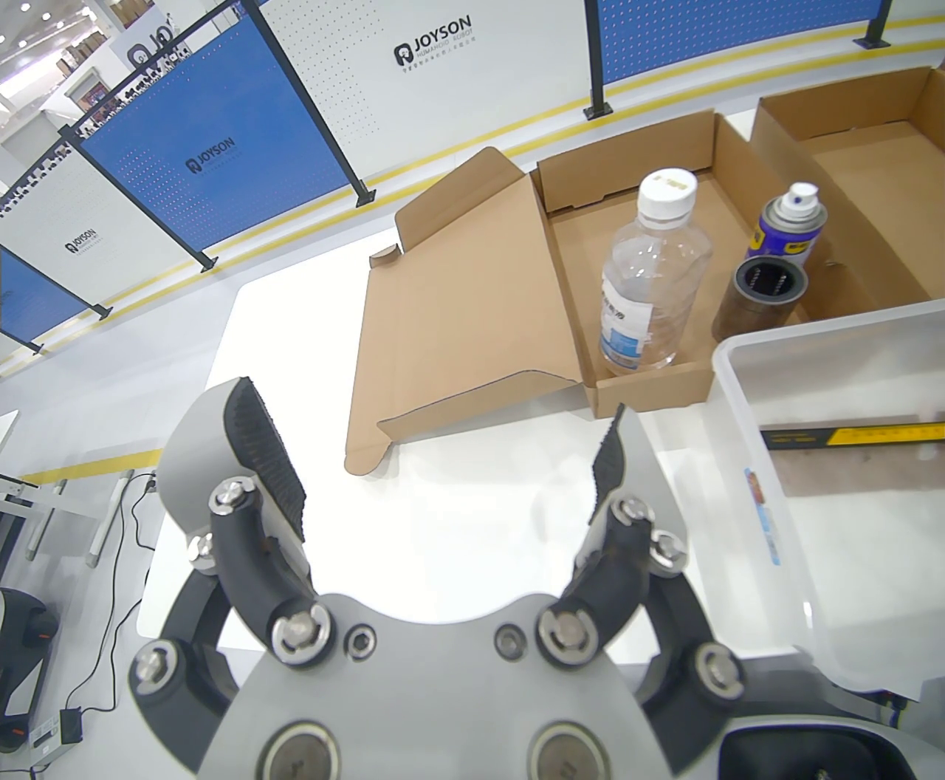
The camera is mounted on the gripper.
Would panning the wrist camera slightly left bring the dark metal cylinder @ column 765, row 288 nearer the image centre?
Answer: no
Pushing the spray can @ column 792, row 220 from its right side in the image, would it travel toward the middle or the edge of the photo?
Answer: the middle
